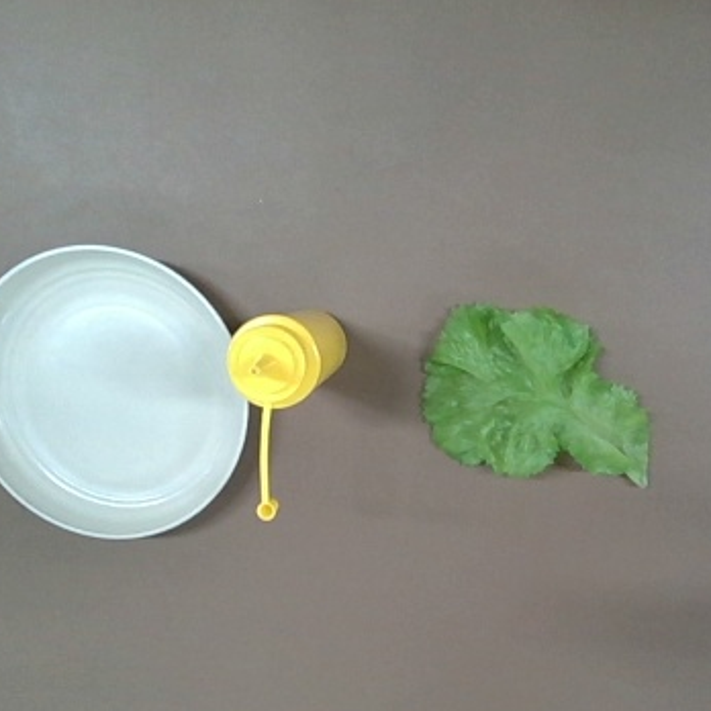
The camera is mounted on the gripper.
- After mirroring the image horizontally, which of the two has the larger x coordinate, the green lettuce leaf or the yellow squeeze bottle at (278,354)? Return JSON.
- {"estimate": "the yellow squeeze bottle"}
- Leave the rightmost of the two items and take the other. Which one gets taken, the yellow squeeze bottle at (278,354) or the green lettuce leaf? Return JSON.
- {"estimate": "the yellow squeeze bottle"}
